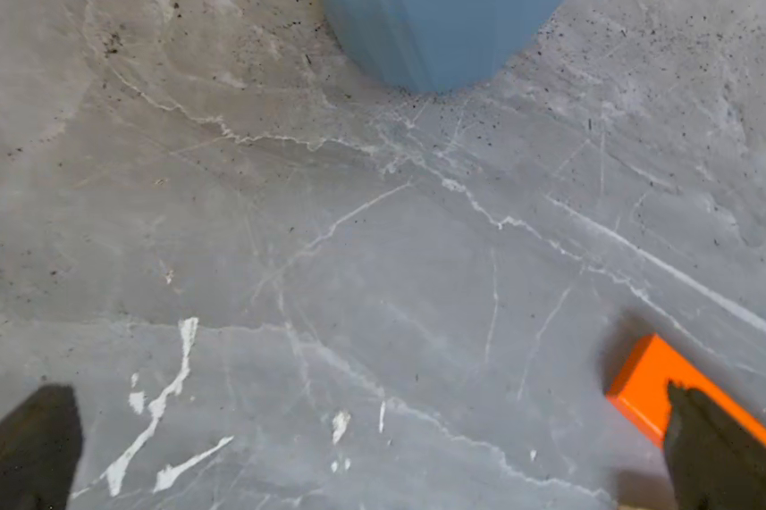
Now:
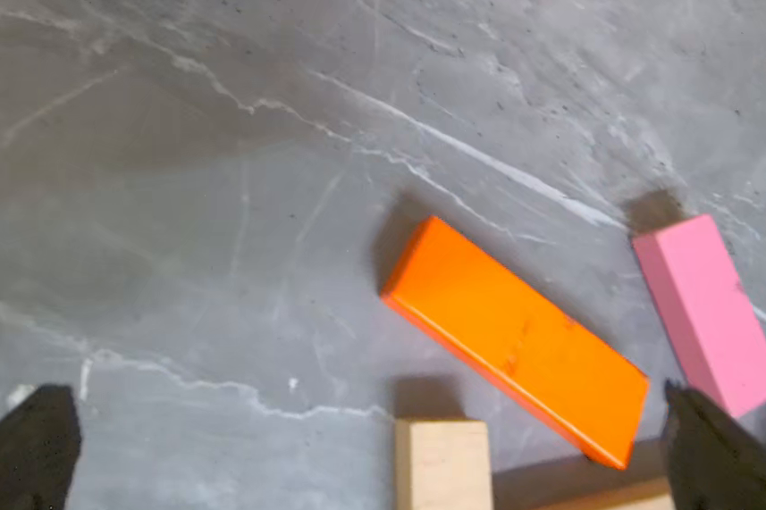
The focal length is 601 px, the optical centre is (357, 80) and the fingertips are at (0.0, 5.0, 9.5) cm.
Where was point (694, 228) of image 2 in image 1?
out of view
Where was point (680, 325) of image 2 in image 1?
out of view
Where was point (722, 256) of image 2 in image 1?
out of view
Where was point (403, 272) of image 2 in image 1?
[628, 379]
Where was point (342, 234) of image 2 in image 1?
[573, 337]
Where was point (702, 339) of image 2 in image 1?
out of view
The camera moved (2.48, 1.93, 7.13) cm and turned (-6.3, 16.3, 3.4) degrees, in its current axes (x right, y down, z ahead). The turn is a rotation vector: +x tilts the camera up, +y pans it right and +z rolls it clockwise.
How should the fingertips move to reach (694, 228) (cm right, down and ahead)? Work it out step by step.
Match in image 1: out of view, so can't triangulate
Depth by eye ≈ 22.5 cm
Right of the camera ≈ 12.7 cm
Down from the camera ≈ 5.2 cm
Offset = (right, down, depth) - fingertips = (12.7, 5.2, 22.5) - (0.0, 5.0, 9.5) = (12.7, 0.2, 13.0) cm
If I closed now, would that point be between the fingertips? no
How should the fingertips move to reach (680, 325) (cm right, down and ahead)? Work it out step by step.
Match in image 1: out of view, so can't triangulate
Depth by eye ≈ 21.8 cm
Right of the camera ≈ 11.7 cm
Down from the camera ≈ 8.3 cm
Offset = (right, down, depth) - fingertips = (11.7, 8.3, 21.8) - (0.0, 5.0, 9.5) = (11.7, 3.3, 12.3) cm
If I closed now, would that point be between the fingertips? no
